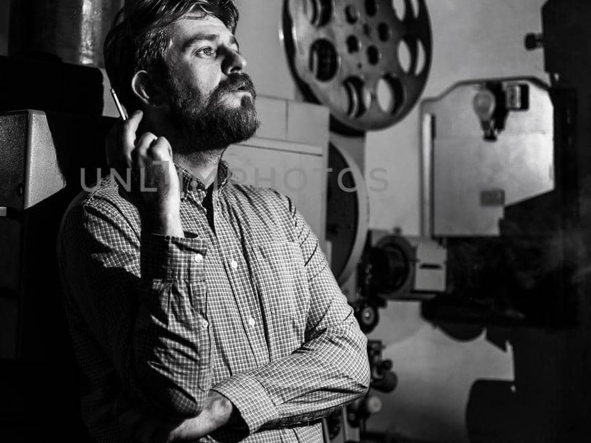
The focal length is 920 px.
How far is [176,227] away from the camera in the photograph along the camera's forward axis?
1553mm

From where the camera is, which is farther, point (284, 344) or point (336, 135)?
point (336, 135)

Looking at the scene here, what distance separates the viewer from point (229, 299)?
179cm

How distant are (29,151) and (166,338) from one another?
0.61 metres

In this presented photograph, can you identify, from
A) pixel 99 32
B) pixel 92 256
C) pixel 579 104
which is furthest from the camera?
pixel 579 104

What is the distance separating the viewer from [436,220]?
4.12 m

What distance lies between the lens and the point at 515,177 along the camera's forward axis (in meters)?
3.92

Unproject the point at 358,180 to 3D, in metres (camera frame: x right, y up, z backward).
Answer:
(0.21, 0.14, -3.14)

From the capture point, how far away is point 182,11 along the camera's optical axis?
1987 millimetres

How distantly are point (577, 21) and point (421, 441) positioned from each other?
1893 mm

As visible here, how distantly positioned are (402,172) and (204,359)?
2830mm

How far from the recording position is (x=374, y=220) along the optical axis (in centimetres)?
432

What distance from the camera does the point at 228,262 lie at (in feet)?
6.03

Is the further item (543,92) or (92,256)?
(543,92)

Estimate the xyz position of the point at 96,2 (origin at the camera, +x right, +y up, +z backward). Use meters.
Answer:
(-0.51, 0.56, -2.31)

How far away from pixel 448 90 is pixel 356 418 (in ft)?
5.12

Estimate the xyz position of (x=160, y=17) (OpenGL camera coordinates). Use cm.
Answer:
(-29, 44, -198)

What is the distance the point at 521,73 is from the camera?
3971mm

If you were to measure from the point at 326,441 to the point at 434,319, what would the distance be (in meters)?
1.73

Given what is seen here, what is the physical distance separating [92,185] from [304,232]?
0.48 m

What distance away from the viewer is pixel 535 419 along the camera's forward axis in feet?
12.7

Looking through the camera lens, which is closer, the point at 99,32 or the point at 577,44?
the point at 99,32

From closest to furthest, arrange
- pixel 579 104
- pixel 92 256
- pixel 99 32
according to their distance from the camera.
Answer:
pixel 92 256 → pixel 99 32 → pixel 579 104
